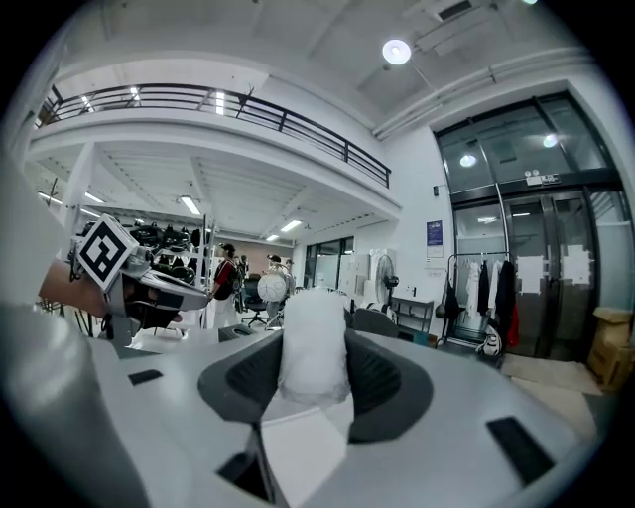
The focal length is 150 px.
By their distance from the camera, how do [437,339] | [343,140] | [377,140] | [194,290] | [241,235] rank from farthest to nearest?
[241,235] > [377,140] > [343,140] > [437,339] > [194,290]

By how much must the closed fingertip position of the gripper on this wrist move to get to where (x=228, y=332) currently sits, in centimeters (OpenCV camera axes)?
(-34.5, 24.9, 40.9)

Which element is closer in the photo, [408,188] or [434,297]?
[434,297]

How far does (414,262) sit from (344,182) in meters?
1.928

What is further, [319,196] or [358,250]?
[358,250]

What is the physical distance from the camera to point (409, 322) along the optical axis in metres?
2.378

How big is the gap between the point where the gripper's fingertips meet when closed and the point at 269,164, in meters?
1.958

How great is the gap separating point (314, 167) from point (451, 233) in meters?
2.469

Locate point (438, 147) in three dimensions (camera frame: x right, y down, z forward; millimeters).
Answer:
(2528, -2297, 2162)

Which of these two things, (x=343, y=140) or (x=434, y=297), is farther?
(x=343, y=140)

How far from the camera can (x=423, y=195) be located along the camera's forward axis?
2.447 meters

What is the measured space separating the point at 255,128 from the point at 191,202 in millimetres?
2155

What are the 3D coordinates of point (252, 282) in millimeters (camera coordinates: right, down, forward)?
(-1466, 563, 3269)

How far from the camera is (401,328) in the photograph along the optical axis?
2.337 m

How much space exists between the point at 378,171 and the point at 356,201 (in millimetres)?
1368

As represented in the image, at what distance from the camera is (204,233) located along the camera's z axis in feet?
4.336

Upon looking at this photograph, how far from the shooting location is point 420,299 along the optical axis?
2.218 metres

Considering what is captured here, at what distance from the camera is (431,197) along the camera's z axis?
2313mm

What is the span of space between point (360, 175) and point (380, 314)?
6.907 ft

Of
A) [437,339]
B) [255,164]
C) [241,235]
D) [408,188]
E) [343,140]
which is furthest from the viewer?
[241,235]

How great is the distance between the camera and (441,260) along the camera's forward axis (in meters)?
2.105

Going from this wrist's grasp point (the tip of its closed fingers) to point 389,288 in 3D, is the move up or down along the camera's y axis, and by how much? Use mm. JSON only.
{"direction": "down", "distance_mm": 388}

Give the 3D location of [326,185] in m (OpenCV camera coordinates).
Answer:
(0.152, -1.033, 1.990)

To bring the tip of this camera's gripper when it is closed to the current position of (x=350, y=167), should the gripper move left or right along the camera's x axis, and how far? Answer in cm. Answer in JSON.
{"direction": "right", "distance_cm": 54.5}

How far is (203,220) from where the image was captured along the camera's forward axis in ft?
4.282

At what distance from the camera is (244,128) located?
1310 mm

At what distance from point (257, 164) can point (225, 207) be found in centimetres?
254.9
